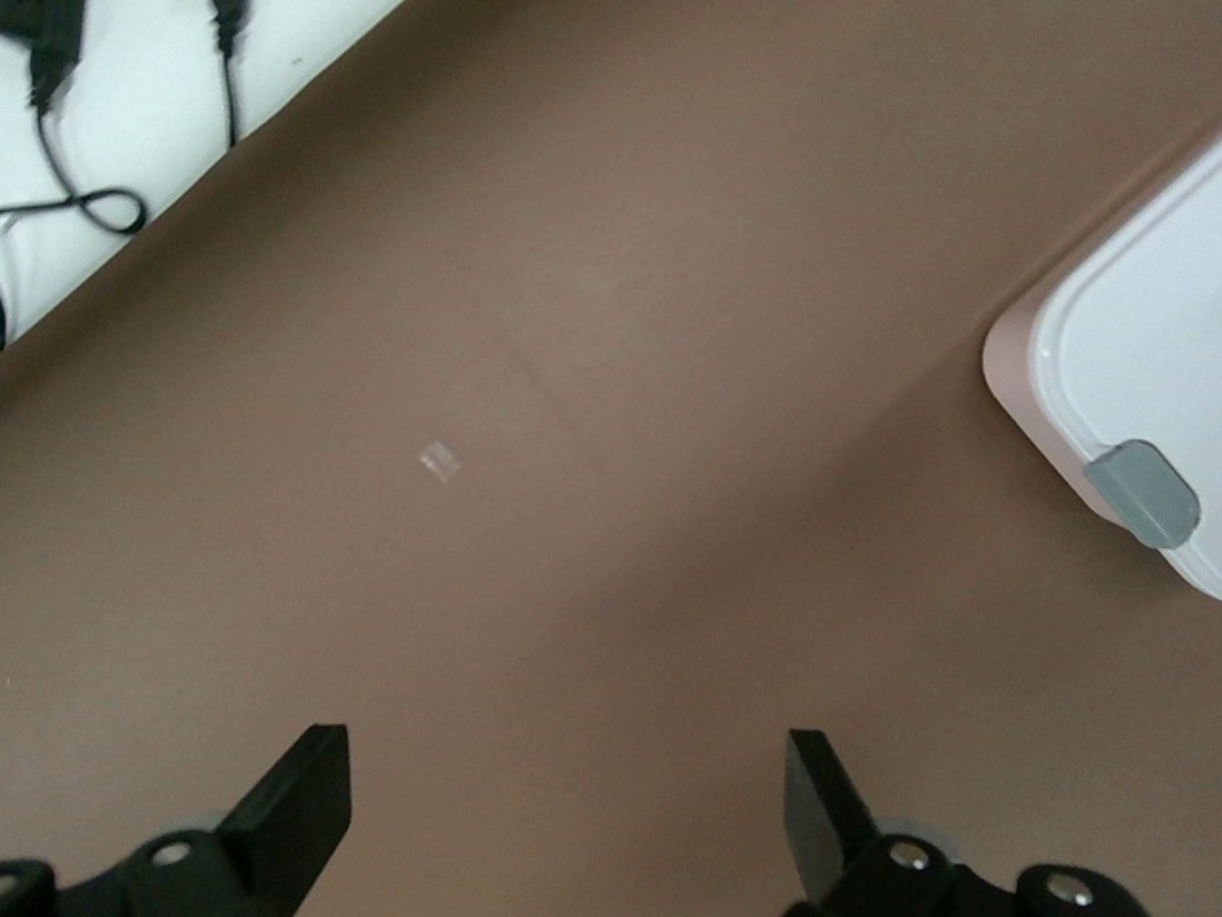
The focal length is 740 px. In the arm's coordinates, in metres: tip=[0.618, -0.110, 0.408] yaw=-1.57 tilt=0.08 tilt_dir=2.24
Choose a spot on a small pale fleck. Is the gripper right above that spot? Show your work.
Small pale fleck: pixel (440, 459)
Where the gripper would land: (636, 474)
Offset right in the picture ≈ -0.154 m
Offset up in the picture ≈ 0.014 m
Picture right, in the arm's axes = (cos(yaw), sin(yaw)) = (cos(-1.57), sin(-1.57)) = (0.001, -1.000)
Picture up, in the arm's axes = (-sin(yaw), cos(yaw)) = (1.000, 0.001)
Move = offset right × picture right + offset up × picture up = -0.154 × (0.001, -1.000) + 0.014 × (1.000, 0.001) = (0.014, 0.154) m
Target = tip + move = (0.618, -0.110) + (0.014, 0.154) = (0.632, 0.044) m
Distance to move = √(0.014² + 0.154²) = 0.155 m
Lined up (within 0.02 m)? 0.155 ≥ 0.02, so no
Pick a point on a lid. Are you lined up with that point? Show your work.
Lid: pixel (1127, 342)
Where the gripper would land: (636, 474)
Offset right in the picture ≈ 0.275 m
Offset up in the picture ≈ 0.091 m
Picture right, in the arm's axes = (cos(yaw), sin(yaw)) = (cos(-1.57), sin(-1.57)) = (0.001, -1.000)
Picture up, in the arm's axes = (-sin(yaw), cos(yaw)) = (1.000, 0.001)
Move = offset right × picture right + offset up × picture up = 0.275 × (0.001, -1.000) + 0.091 × (1.000, 0.001) = (0.091, -0.275) m
Target = tip + move = (0.618, -0.110) + (0.091, -0.275) = (0.709, -0.385) m
Distance to move = √(0.091² + (-0.275)²) = 0.290 m
Lined up (within 0.02 m)? 0.290 ≥ 0.02, so no
